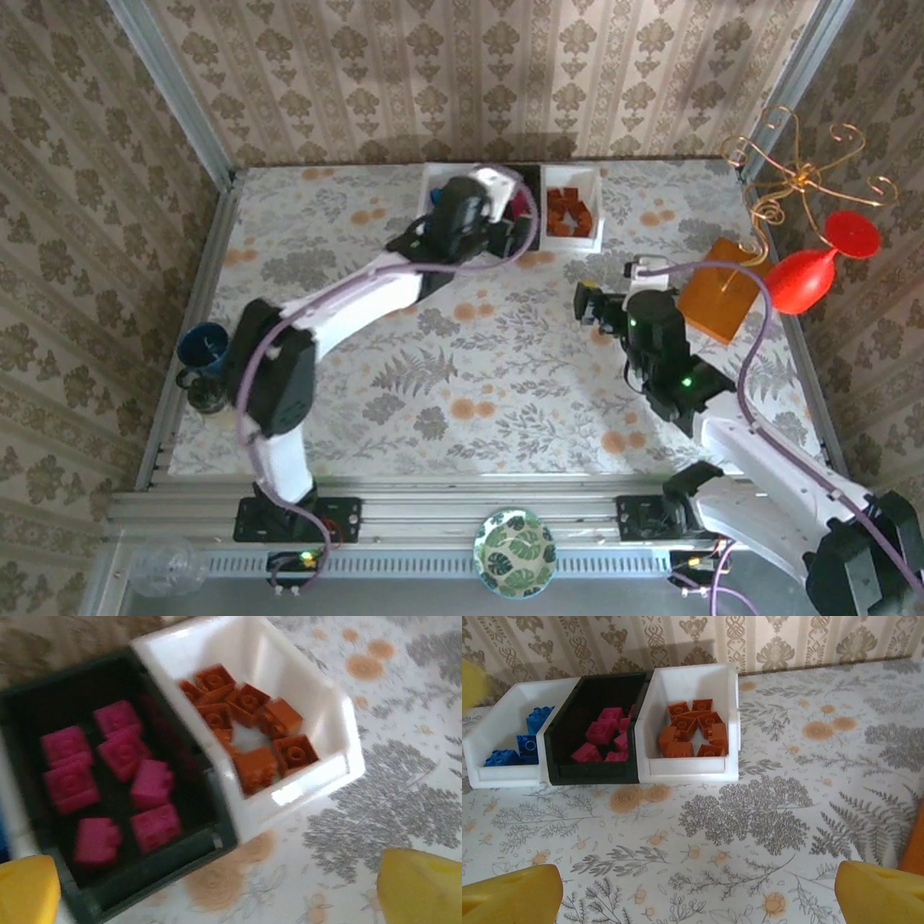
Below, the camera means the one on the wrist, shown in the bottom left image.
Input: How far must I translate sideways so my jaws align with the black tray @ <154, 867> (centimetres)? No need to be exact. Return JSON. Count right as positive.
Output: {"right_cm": -4}
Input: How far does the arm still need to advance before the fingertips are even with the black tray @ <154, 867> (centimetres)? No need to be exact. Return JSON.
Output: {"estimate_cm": 12}
